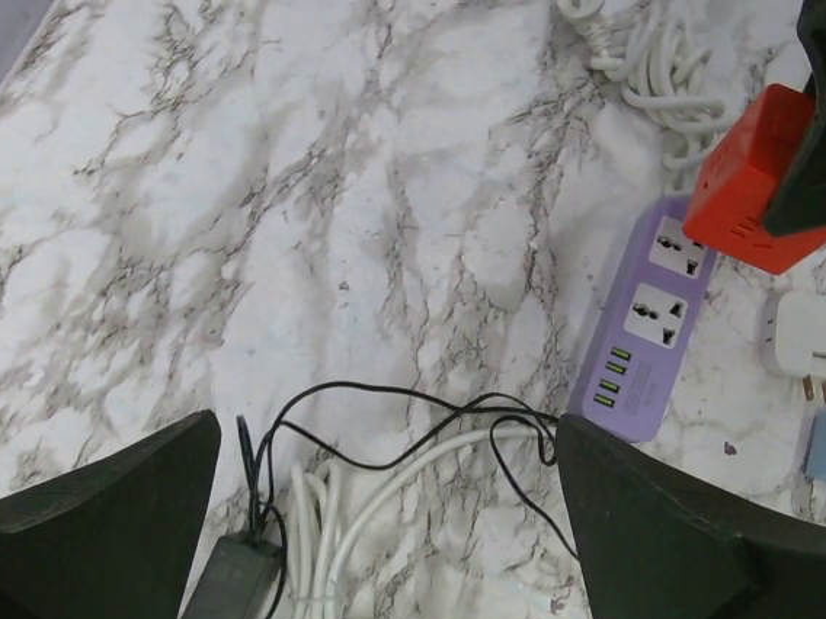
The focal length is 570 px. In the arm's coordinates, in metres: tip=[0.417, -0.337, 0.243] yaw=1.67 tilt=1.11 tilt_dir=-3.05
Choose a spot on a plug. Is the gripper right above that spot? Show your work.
Plug: at (240, 570)
Spot straight below the gripper: (395, 467)
Gap right in the picture ~ -0.084 m
Gap up in the picture ~ -0.058 m
Picture right, in the arm's axes = (cos(yaw), sin(yaw)) = (cos(1.67), sin(1.67)) = (-0.099, 0.995)
Picture up, in the arm's axes = (-sin(yaw), cos(yaw)) = (-0.995, -0.099)
Move = gap right * picture right + gap up * picture up = -0.084 * (-0.099, 0.995) + (-0.058) * (-0.995, -0.099) = (0.066, -0.078) m
Target = tip + move = (0.417, -0.337) + (0.066, -0.078) = (0.483, -0.415) m
Length of the move = sqrt(0.066**2 + (-0.078)**2) = 0.102 m
Lined up (within 0.02 m)? 0.102 >= 0.02, so no
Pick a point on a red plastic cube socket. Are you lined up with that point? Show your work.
Red plastic cube socket: at (742, 175)
Spot straight below the gripper: (395, 467)
Gap right in the picture ~ 0.161 m
Gap up in the picture ~ 0.128 m
Picture right, in the arm's axes = (cos(yaw), sin(yaw)) = (cos(1.67), sin(1.67)) = (-0.099, 0.995)
Picture up, in the arm's axes = (-sin(yaw), cos(yaw)) = (-0.995, -0.099)
Move = gap right * picture right + gap up * picture up = 0.161 * (-0.099, 0.995) + 0.128 * (-0.995, -0.099) = (-0.143, 0.148) m
Target = tip + move = (0.417, -0.337) + (-0.143, 0.148) = (0.274, -0.189) m
Length of the move = sqrt((-0.143)**2 + 0.148**2) = 0.206 m
Lined up (within 0.02 m)? 0.206 >= 0.02, so no
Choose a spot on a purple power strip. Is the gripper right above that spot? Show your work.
Purple power strip: at (637, 348)
Spot straight below the gripper: (395, 467)
Gap right in the picture ~ 0.149 m
Gap up in the picture ~ 0.072 m
Picture right, in the arm's axes = (cos(yaw), sin(yaw)) = (cos(1.67), sin(1.67)) = (-0.099, 0.995)
Picture up, in the arm's axes = (-sin(yaw), cos(yaw)) = (-0.995, -0.099)
Move = gap right * picture right + gap up * picture up = 0.149 * (-0.099, 0.995) + 0.072 * (-0.995, -0.099) = (-0.086, 0.141) m
Target = tip + move = (0.417, -0.337) + (-0.086, 0.141) = (0.331, -0.196) m
Length of the move = sqrt((-0.086)**2 + 0.141**2) = 0.165 m
Lined up (within 0.02 m)? 0.165 >= 0.02, so no
